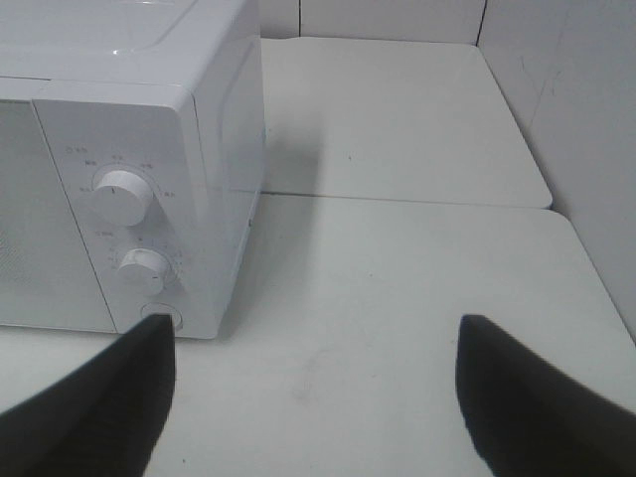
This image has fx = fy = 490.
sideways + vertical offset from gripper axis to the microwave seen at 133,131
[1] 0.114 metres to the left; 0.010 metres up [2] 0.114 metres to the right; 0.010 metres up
1
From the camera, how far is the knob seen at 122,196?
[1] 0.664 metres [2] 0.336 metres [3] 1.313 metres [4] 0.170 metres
2
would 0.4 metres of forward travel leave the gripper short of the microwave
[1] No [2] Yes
1
